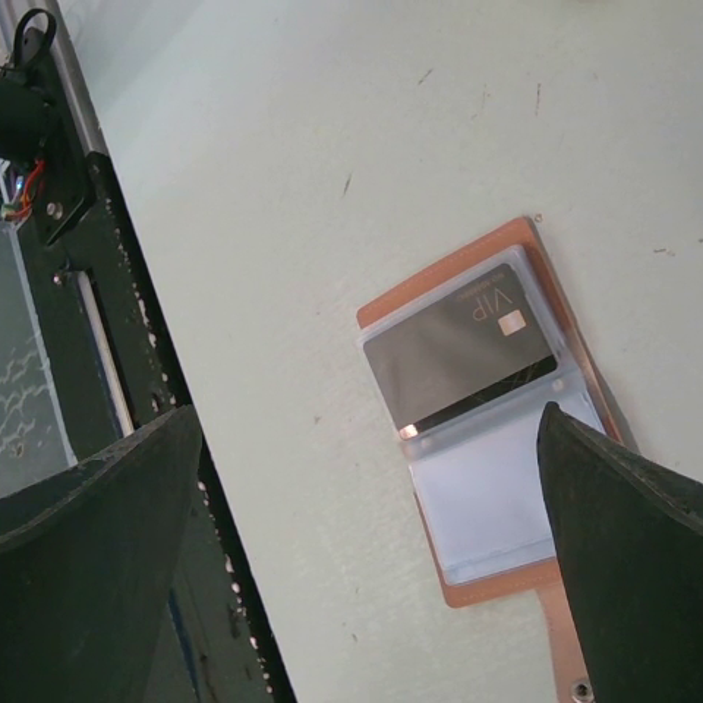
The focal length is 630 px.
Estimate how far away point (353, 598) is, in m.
0.338
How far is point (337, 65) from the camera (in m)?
0.369
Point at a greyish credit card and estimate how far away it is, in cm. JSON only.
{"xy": [469, 350], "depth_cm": 29.5}
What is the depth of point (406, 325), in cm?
31.3
